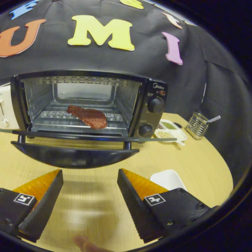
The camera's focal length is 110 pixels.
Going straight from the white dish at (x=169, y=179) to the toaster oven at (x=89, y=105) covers 0.359 metres.
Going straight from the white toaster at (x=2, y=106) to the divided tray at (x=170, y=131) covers 0.570 metres.
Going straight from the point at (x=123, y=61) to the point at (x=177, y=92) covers 0.445 metres.
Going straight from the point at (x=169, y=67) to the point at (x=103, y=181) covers 0.773 metres.
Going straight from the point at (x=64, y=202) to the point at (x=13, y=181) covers 0.117 metres.
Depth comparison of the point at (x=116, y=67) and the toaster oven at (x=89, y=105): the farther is the point at (x=116, y=67).
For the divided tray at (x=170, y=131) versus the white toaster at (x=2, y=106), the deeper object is the divided tray.
